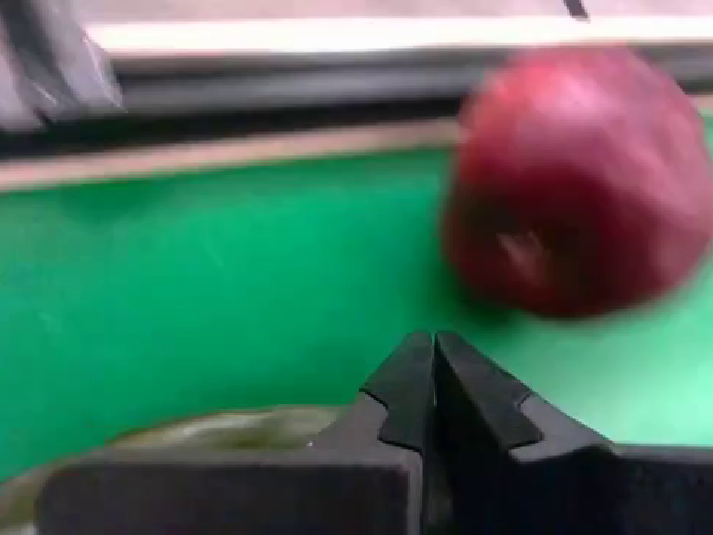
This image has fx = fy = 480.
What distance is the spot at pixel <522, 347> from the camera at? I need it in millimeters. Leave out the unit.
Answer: 141
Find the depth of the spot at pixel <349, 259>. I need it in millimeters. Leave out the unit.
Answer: 140
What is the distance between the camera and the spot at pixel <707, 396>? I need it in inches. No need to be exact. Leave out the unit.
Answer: 6
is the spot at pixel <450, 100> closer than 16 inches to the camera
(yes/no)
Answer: Yes.
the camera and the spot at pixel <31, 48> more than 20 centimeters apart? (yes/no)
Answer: No.
